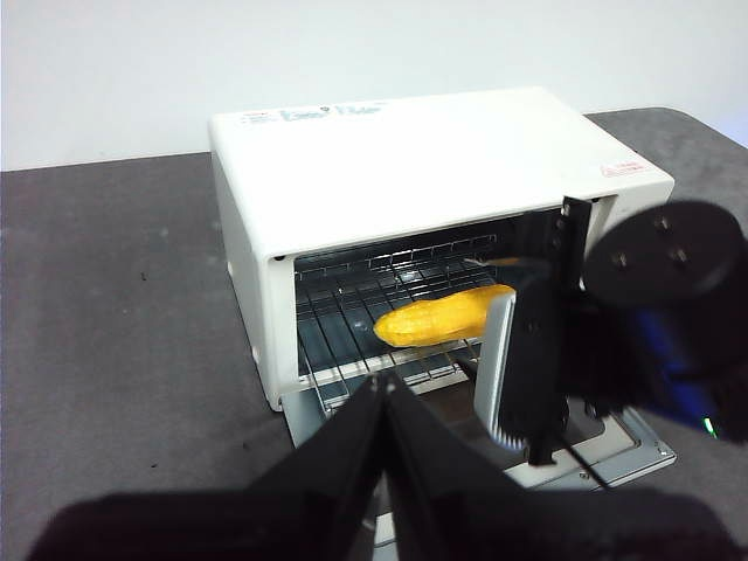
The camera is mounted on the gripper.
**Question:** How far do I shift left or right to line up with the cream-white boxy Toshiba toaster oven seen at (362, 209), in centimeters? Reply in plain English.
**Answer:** The lateral offset of the cream-white boxy Toshiba toaster oven seen at (362, 209) from the gripper fingertips is 1.5 cm left.

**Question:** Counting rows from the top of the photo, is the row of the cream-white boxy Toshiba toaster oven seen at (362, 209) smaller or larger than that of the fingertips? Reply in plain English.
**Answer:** The row number is smaller for the cream-white boxy Toshiba toaster oven seen at (362, 209).

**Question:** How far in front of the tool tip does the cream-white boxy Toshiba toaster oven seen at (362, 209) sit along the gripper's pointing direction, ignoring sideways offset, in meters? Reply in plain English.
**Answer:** Along the gripper's pointing direction, the cream-white boxy Toshiba toaster oven seen at (362, 209) lies ahead of the fingertips by 0.267 m.

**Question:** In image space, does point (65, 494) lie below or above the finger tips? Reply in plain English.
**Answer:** In the picture, point (65, 494) is below the finger tips.

